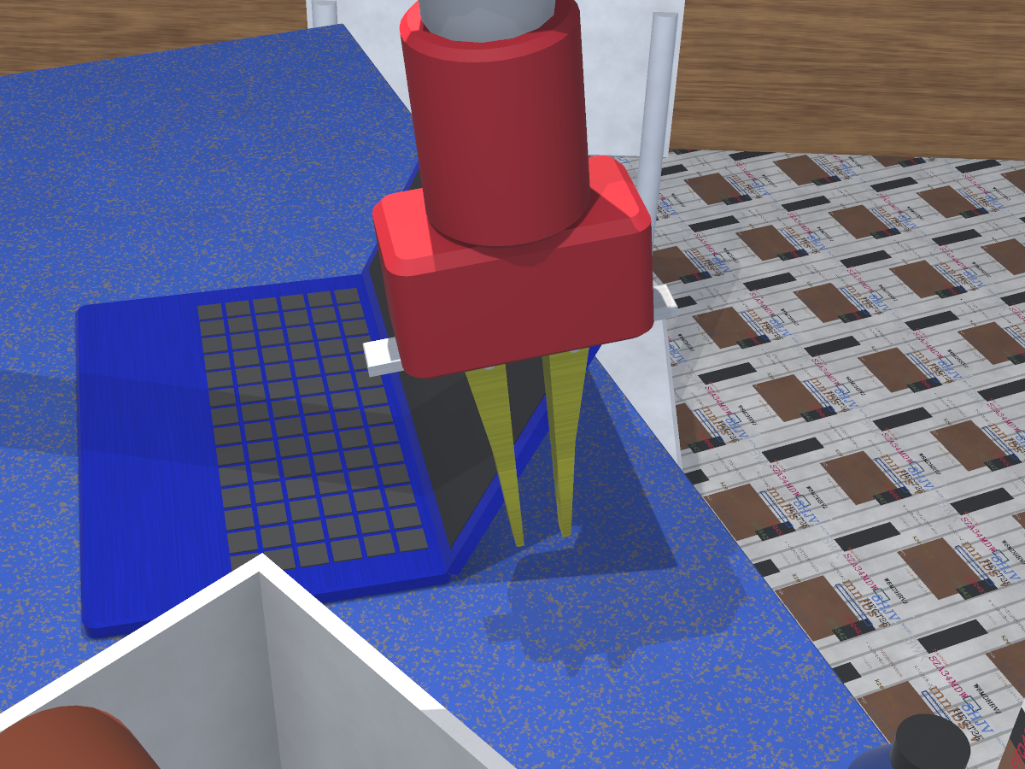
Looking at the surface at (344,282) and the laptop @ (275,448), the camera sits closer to the laptop @ (275,448).
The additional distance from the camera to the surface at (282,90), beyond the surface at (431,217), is 76cm.
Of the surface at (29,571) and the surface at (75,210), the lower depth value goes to the surface at (29,571).
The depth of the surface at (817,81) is 293cm.
